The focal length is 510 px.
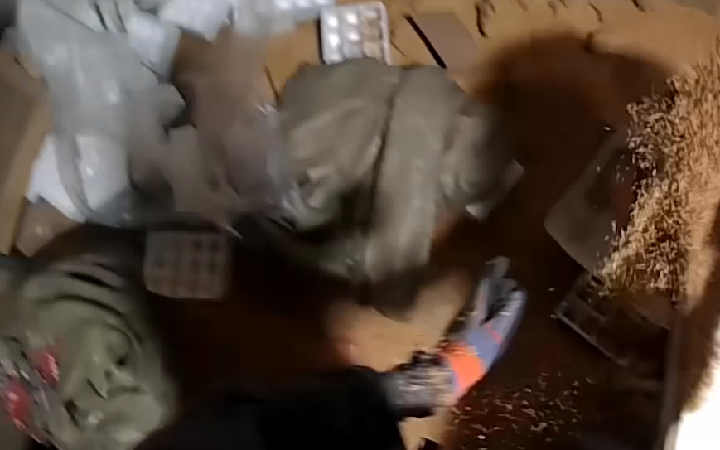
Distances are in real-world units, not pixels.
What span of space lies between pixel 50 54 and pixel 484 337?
1332 mm

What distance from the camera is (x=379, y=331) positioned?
49.90 inches

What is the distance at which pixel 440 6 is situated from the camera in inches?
53.42

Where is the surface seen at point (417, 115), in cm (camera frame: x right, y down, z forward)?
(13.7, -25.4, 117.1)

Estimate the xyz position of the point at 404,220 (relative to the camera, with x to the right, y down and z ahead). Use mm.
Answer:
(100, -10, 1144)

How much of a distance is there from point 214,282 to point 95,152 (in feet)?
1.546

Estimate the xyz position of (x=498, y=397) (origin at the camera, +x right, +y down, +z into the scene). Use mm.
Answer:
(221, 281, 763)

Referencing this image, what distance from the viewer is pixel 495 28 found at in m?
1.374

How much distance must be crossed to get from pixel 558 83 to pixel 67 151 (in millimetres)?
1497

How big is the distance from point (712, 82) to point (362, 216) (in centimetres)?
82.7

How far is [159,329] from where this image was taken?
0.969 meters

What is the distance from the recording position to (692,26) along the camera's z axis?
121.6 cm

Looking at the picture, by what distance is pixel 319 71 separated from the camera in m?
1.230

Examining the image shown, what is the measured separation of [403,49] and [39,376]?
4.208 feet

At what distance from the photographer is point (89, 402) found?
932 mm

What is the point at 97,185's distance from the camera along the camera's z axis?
1184 millimetres

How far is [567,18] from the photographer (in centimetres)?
134.3

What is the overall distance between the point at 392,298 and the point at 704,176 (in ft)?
2.651
